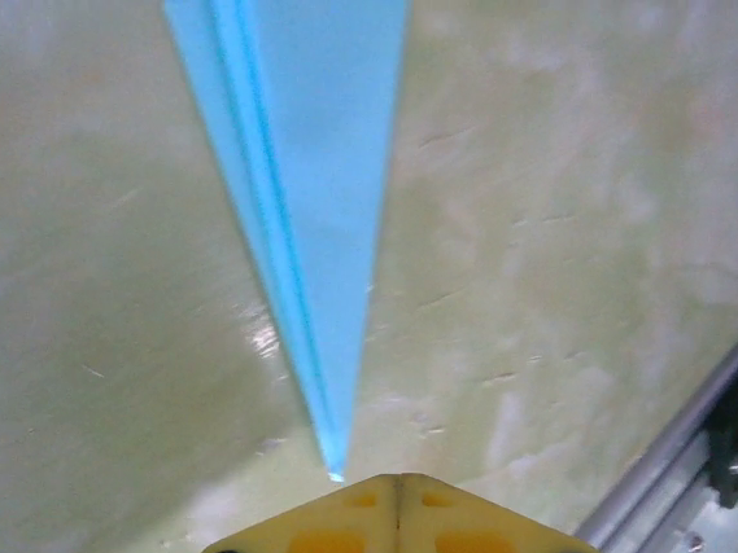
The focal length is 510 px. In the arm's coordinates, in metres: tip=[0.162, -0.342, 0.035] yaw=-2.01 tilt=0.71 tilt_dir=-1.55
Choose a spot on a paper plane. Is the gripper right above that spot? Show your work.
Paper plane: pixel (309, 194)
Going straight down, the gripper lands at: (328, 420)
Offset right in the image ≈ -0.004 m
Offset up in the image ≈ 0.050 m
Image right, in the arm's axes = (cos(yaw), sin(yaw)) = (cos(-2.01), sin(-2.01)) = (-0.425, -0.905)
Image up, in the arm's axes = (-sin(yaw), cos(yaw)) = (0.905, -0.425)
Move = offset right · image right + offset up · image up = -0.004 · (-0.425, -0.905) + 0.050 · (0.905, -0.425) = (0.047, -0.018) m
New position = tip + move = (0.162, -0.342) + (0.047, -0.018) = (0.209, -0.360) m
Length of the move = √(0.047² + (-0.018)²) = 0.050 m
Lined up (within 0.02 m)? 0.050 ≥ 0.02, so no
